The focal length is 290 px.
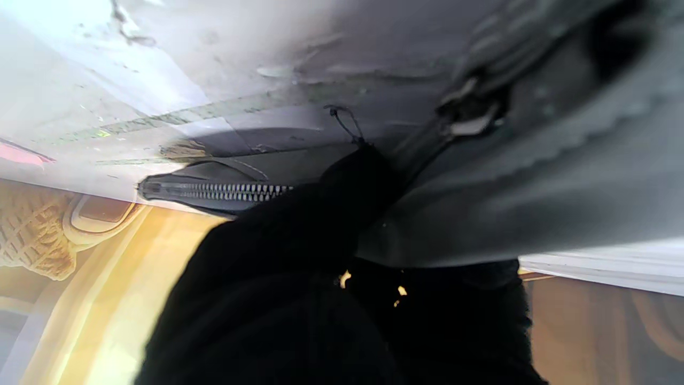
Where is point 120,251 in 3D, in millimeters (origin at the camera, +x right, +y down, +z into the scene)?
(-367, 93, 483)

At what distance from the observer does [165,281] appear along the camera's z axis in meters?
0.463

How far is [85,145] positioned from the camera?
20.2 cm

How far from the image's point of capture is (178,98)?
0.364 feet

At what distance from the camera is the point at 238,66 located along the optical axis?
8.5 cm

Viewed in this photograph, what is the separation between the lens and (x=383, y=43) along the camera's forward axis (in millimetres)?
67

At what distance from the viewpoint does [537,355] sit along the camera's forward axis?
419mm

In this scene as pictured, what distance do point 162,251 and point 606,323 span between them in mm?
708

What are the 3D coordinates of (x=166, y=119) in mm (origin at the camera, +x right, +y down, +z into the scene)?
(-80, -35, 133)

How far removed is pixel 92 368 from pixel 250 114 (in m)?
0.516

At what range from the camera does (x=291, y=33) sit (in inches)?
2.72

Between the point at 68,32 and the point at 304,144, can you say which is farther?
the point at 304,144

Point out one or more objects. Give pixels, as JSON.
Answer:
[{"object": "zipper", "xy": [224, 191]}]

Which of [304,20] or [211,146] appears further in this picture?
[211,146]

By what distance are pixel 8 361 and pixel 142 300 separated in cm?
20.0

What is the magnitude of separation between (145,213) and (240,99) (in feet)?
1.726

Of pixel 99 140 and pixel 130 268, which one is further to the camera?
pixel 130 268

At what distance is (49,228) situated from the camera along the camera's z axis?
50.9cm
